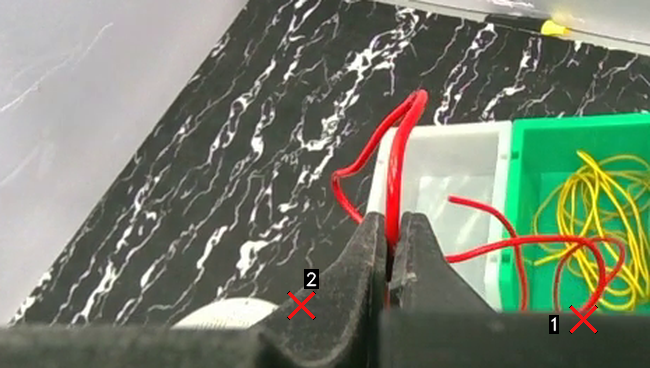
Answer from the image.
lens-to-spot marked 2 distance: 89 mm
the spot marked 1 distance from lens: 32 mm
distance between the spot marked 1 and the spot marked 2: 60 mm
